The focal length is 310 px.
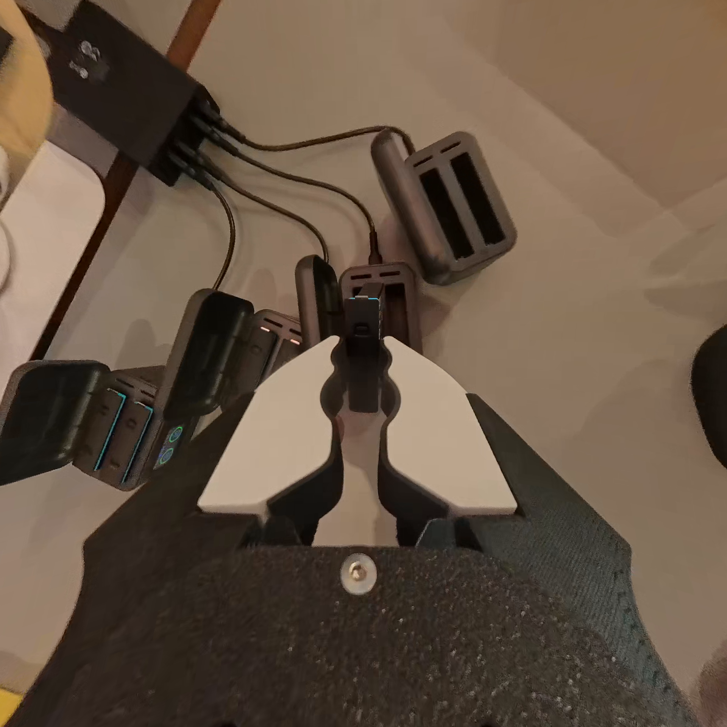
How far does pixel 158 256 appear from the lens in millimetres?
243

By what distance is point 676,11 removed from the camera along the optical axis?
0.21 meters

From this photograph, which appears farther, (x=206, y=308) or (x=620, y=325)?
(x=620, y=325)

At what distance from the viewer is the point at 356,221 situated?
233 millimetres

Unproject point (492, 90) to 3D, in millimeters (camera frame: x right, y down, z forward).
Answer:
(94, -198, 221)

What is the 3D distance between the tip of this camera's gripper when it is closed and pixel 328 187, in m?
0.15

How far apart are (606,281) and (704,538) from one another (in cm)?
21.1

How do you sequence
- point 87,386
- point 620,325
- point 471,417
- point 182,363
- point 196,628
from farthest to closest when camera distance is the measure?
point 620,325 → point 87,386 → point 182,363 → point 471,417 → point 196,628

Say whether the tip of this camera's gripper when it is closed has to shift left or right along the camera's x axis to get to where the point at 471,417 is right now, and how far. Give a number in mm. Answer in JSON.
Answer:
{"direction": "right", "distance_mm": 32}

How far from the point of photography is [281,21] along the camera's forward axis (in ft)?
0.74

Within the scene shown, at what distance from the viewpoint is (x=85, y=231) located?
0.790 feet

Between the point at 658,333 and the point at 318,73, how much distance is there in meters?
0.32

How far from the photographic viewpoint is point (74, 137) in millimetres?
240

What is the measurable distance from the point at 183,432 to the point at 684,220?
1.308 feet

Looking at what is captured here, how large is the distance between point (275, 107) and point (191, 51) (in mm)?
77

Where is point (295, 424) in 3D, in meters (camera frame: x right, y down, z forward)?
(-0.018, 0.016, 0.082)

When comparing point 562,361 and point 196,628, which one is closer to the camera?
point 196,628

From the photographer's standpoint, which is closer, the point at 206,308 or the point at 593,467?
the point at 206,308

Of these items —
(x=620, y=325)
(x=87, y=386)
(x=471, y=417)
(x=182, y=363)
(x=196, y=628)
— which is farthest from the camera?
(x=620, y=325)

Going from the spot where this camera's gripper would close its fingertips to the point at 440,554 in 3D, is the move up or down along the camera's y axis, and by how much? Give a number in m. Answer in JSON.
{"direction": "down", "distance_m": 0.042}

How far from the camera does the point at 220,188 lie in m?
0.24

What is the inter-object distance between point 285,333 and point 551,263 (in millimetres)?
200

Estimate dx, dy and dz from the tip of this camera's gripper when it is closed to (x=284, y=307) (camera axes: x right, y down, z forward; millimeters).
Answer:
(-61, -35, 97)

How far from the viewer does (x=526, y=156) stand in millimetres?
222

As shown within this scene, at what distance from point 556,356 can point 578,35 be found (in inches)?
8.92

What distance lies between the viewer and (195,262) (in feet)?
0.79

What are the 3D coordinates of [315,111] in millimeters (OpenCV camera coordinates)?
(-36, -189, 229)
